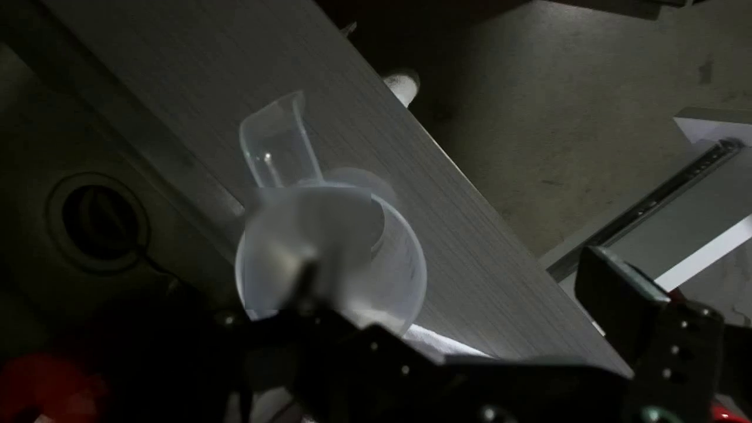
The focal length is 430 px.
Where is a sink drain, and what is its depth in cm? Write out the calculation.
Pixel: (97, 222)
Edge pixels: (48, 222), (147, 222)
Apparent span = 147 - 48 = 99 px
True span: about 11.4 cm
Distance from the camera = focal length * true span / apparent span = 430 * 11.4 / 99 = 49.5 cm
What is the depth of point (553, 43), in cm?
109.6
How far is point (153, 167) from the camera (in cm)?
26.6
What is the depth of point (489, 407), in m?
0.07
